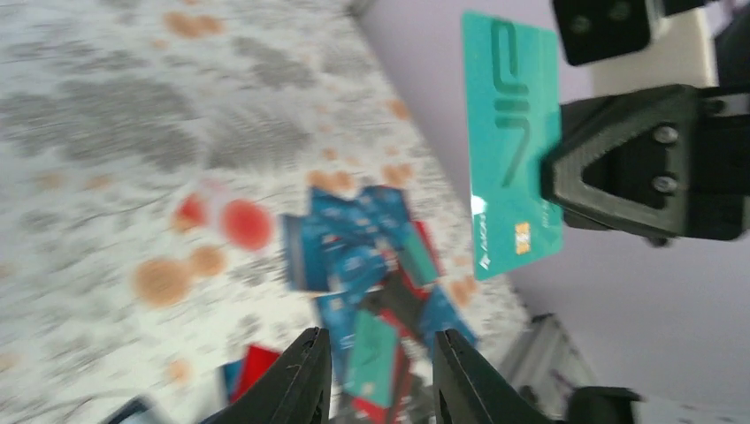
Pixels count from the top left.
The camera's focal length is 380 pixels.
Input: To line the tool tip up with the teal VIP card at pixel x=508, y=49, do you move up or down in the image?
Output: up
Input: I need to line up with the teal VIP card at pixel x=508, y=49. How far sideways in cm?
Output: right 4.3 centimeters
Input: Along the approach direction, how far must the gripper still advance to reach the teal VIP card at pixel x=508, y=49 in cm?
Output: 7.1 centimeters
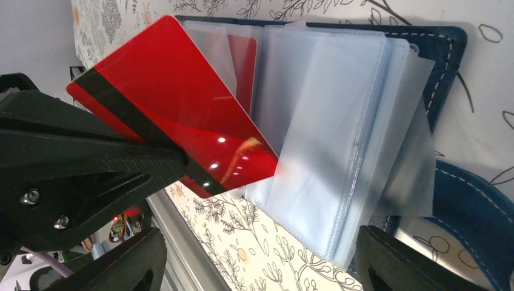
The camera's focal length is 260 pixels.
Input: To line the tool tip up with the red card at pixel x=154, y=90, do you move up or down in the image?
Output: up
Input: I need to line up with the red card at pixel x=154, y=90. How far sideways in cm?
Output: left 4.2 centimeters
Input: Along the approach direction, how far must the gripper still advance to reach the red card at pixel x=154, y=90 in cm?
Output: 2.5 centimeters
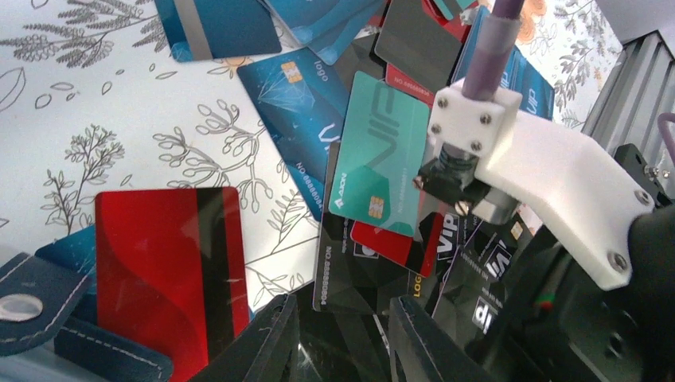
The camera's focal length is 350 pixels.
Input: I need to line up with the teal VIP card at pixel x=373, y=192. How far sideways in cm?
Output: right 1.6 centimeters
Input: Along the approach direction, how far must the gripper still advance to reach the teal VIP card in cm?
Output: 9.8 centimeters
